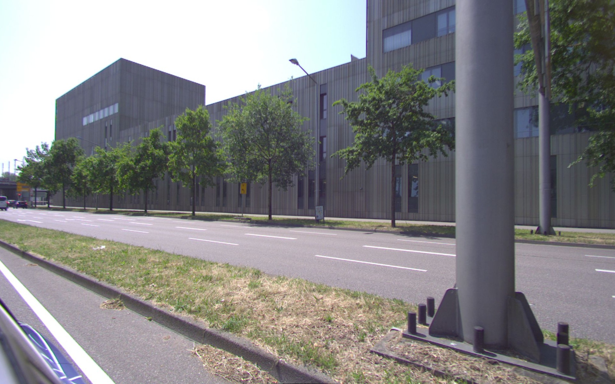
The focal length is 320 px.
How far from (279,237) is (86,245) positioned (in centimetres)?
680

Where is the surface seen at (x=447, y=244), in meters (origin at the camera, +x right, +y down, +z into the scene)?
(5.32, 1.91, 11.72)

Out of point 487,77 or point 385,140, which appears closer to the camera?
point 487,77

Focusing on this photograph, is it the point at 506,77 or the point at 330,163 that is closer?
the point at 506,77

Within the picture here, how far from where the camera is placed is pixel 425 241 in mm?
12945

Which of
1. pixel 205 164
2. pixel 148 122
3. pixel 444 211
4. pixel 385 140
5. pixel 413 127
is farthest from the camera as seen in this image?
pixel 148 122

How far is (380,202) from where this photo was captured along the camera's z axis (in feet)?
85.2

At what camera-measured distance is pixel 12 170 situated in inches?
2514

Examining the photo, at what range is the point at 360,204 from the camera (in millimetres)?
27019

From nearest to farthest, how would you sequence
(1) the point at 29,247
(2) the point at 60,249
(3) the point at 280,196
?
1. (2) the point at 60,249
2. (1) the point at 29,247
3. (3) the point at 280,196

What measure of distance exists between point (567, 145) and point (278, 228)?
17.6 meters

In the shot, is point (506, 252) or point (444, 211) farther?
point (444, 211)

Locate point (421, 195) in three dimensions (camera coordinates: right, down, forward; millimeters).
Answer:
(8880, 303, 23832)

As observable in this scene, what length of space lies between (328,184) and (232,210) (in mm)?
13856

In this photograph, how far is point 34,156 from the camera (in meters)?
60.3

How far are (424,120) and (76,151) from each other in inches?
2341

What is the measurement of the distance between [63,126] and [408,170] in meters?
88.1

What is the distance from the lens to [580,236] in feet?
42.5

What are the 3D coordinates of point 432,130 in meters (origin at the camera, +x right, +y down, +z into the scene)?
(6.96, -3.18, 17.16)

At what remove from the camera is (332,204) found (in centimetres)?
2878

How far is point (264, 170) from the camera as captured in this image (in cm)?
2435

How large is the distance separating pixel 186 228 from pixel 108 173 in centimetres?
3158

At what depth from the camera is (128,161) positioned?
3645 centimetres
